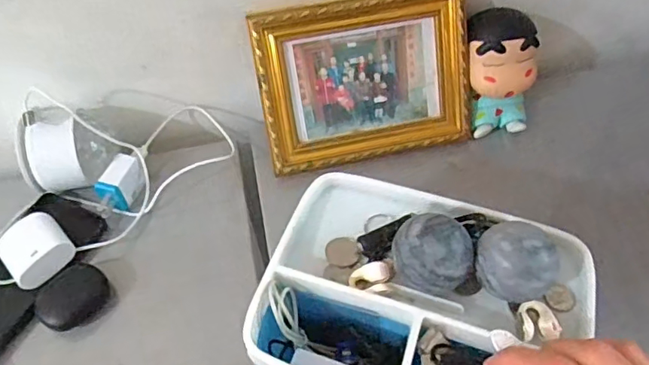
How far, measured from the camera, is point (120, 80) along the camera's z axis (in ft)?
1.73

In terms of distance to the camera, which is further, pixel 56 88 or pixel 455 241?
pixel 56 88

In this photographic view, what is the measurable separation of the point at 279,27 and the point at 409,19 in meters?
0.12

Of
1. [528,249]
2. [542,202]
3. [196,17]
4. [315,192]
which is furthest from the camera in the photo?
[542,202]

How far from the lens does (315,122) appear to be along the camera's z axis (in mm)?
532

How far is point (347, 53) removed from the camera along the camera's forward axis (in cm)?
51.5

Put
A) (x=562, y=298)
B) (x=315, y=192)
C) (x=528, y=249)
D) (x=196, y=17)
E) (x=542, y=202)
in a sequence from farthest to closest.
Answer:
(x=542, y=202) > (x=196, y=17) > (x=315, y=192) > (x=562, y=298) > (x=528, y=249)

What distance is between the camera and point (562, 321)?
0.34 metres

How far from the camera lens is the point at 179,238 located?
51.0cm

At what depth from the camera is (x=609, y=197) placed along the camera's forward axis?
53.0cm

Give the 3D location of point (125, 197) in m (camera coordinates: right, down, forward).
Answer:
(-0.194, 0.015, 0.523)

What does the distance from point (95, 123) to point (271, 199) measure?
18.5 cm

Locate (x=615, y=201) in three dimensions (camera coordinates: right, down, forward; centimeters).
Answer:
(28.6, 1.8, 52.7)

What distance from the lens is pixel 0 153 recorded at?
0.54 metres

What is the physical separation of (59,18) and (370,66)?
0.28 metres

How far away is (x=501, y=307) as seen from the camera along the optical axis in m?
0.35

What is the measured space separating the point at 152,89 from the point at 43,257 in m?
0.19

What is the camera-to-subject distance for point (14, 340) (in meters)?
0.46

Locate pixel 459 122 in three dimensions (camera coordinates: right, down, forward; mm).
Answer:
(138, -62, 549)

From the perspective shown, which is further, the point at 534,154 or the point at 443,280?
the point at 534,154

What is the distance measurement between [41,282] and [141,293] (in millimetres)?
83

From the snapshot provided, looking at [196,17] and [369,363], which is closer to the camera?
[369,363]

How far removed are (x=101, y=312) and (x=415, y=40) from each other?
0.38 metres
